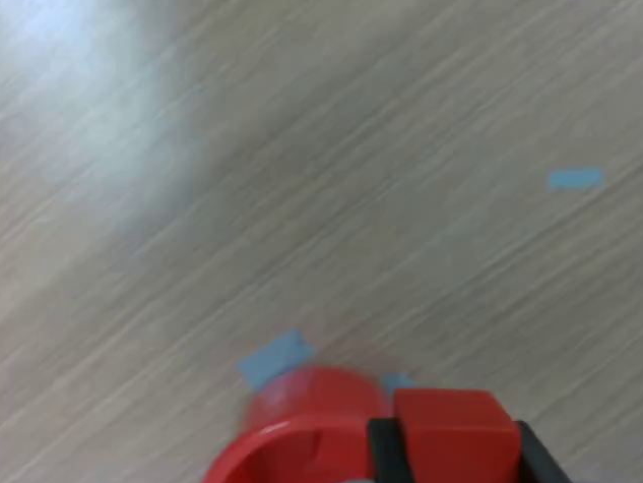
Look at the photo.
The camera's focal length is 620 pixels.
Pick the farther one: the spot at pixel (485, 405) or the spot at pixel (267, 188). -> The spot at pixel (267, 188).
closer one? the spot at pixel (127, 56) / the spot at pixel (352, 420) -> The spot at pixel (352, 420).
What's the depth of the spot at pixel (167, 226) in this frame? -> ~27.9 centimetres.
